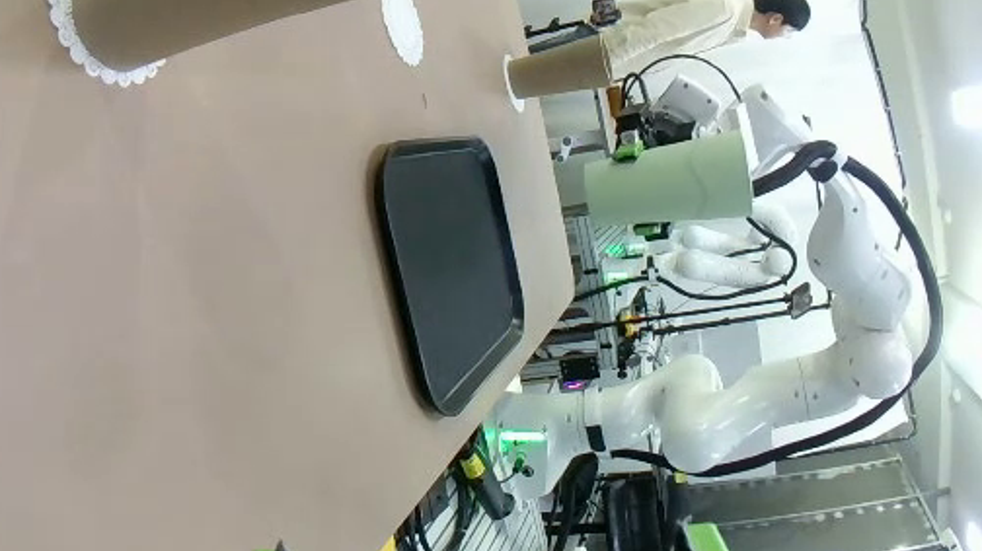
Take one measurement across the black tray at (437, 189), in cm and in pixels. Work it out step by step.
True size: about 26.2 cm
Opposite edges: (425, 141), (479, 384)
Apparent size = sqrt((479 - 425)^2 + (384 - 141)^2) = 249 px
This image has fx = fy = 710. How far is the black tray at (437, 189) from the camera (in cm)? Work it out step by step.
Depth = focal length * true size / apparent size = 710 * 26.2 / 249 = 74.7 cm
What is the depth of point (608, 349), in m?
2.70
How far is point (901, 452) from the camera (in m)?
4.29
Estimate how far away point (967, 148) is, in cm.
316.4
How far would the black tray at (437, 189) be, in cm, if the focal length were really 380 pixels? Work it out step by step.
Depth = focal length * true size / apparent size = 380 * 26.2 / 249 = 40.0 cm
